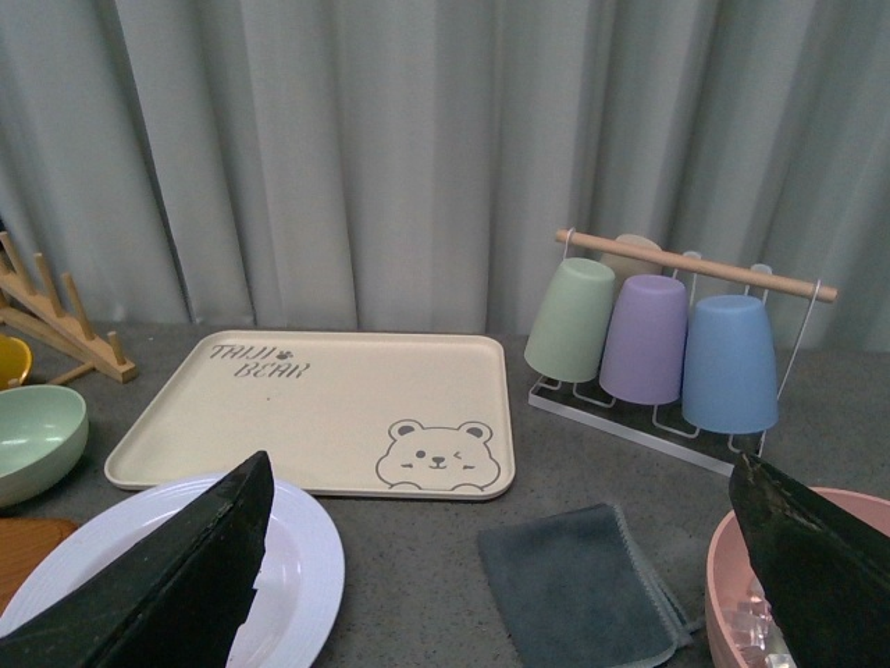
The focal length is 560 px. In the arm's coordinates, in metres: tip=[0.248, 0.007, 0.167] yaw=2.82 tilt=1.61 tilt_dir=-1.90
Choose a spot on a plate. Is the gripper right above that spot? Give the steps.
Plate: pixel (285, 629)
Spot straight below the gripper: below the picture
Error right in the picture ≈ -0.118 m
Error up in the picture ≈ 0.155 m
Picture right, in the arm's axes = (cos(yaw), sin(yaw)) = (cos(2.82), sin(2.82)) = (-0.949, 0.316)
Picture up, in the arm's axes = (-sin(yaw), cos(yaw)) = (-0.316, -0.949)
Move = error right × picture right + error up × picture up = -0.118 × (-0.949, 0.316) + 0.155 × (-0.316, -0.949) = (0.063, -0.184) m
Goal = tip + move = (0.248, 0.007) + (0.063, -0.184) = (0.311, -0.177) m
Distance to move = √(0.063² + (-0.184)²) = 0.194 m
Lined up (within 0.02 m)? 0.194 ≥ 0.02, so no
